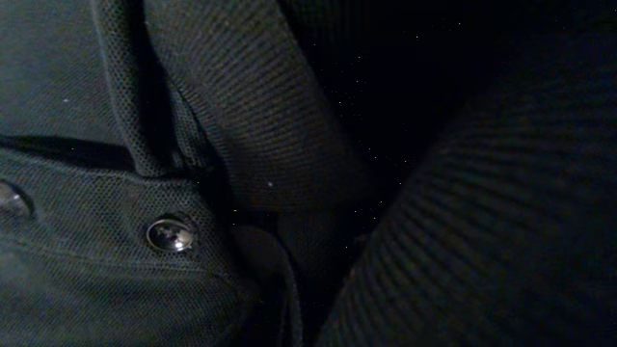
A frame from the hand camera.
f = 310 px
the spot at pixel (x=213, y=300) distance to camera ... 10.7 centimeters
the spot at pixel (x=65, y=130) distance to camera ... 10.5 centimeters
the spot at pixel (x=244, y=57) distance to camera ... 7.7 centimeters
the spot at pixel (x=278, y=186) distance to camera ... 9.5 centimeters
the spot at pixel (x=192, y=112) distance to camera ... 9.3 centimeters
the spot at pixel (x=260, y=168) distance to camera ... 9.3 centimeters
